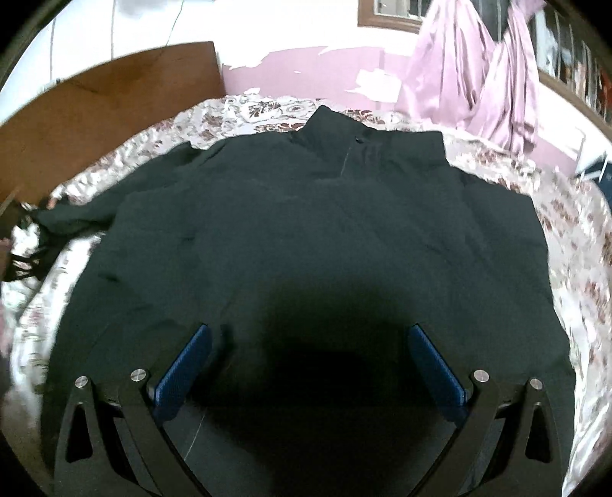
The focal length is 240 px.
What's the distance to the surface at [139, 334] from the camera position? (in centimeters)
About 12.1 cm.

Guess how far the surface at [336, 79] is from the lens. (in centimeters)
Somewhere near 90.4 cm.

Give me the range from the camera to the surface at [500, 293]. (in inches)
I'd say 5.5 in.

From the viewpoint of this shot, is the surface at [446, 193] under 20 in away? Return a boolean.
true

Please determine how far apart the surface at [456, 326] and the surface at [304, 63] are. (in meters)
About 1.304 m, straight-line.

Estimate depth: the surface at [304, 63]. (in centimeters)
It's 89.8 cm away.

